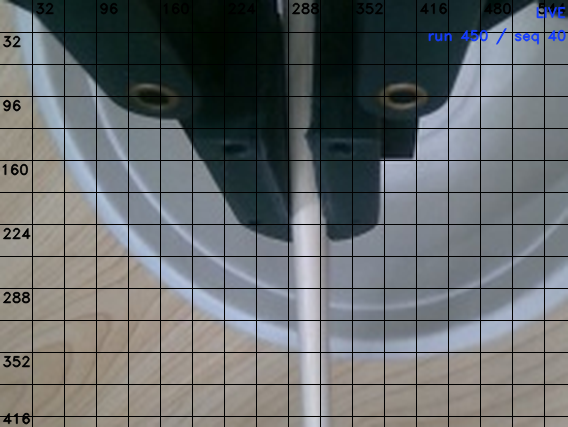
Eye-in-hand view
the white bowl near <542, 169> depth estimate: 12.4 centimetres
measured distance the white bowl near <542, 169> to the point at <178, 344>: 15.3 centimetres
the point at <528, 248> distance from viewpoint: 11.9 centimetres
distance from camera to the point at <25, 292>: 24.5 centimetres
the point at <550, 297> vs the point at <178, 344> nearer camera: the point at <550, 297>
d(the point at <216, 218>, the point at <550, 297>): 8.3 centimetres
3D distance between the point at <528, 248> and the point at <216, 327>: 12.8 centimetres
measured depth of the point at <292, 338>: 14.2 centimetres
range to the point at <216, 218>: 15.4 centimetres
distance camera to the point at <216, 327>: 21.7 centimetres
